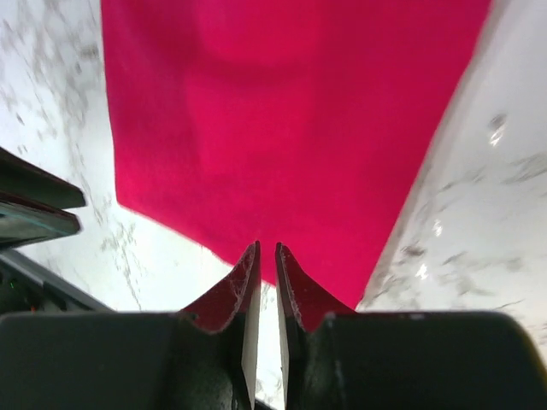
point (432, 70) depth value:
16cm
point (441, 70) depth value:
16cm
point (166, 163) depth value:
25cm
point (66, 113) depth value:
31cm
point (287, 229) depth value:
22cm
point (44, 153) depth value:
35cm
